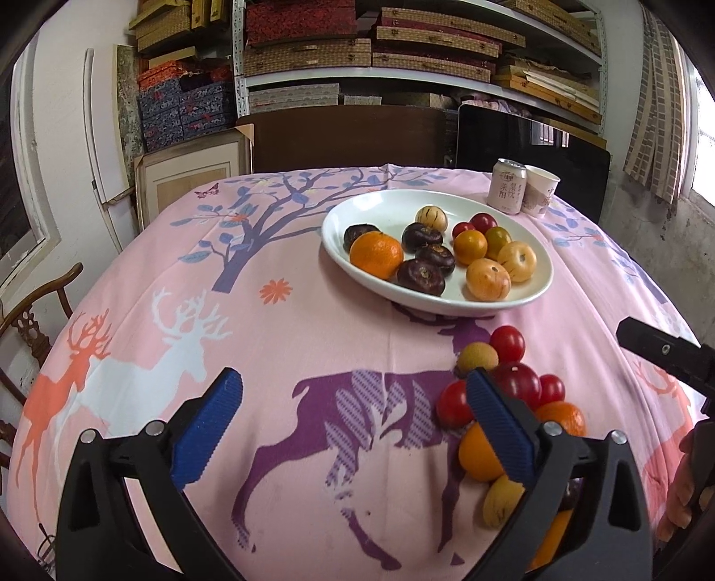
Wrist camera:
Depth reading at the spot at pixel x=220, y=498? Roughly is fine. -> 11 centimeters
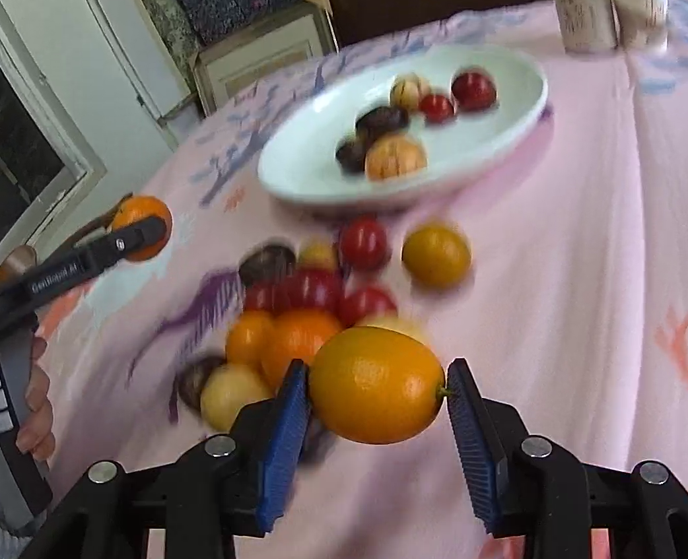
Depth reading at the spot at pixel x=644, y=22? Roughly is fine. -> 26 centimeters
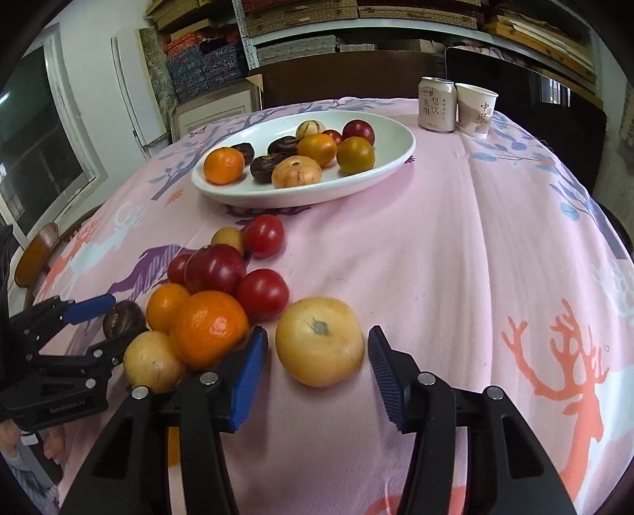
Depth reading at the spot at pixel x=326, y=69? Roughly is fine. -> 83 centimeters
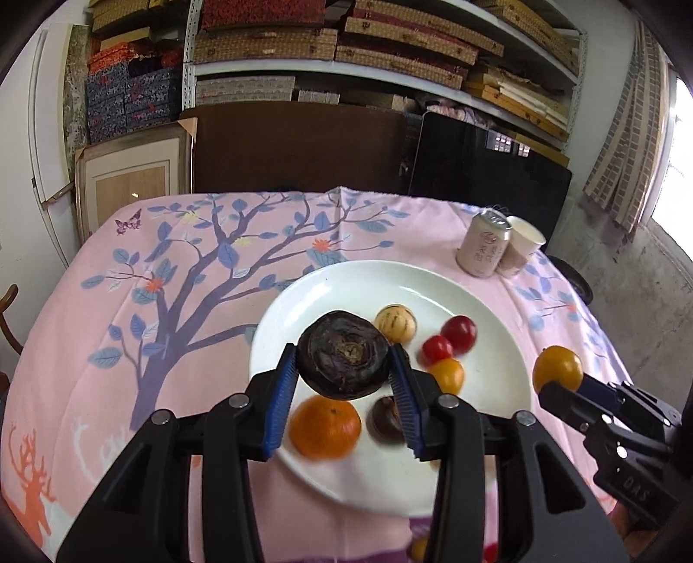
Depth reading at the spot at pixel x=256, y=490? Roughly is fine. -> 14 centimeters
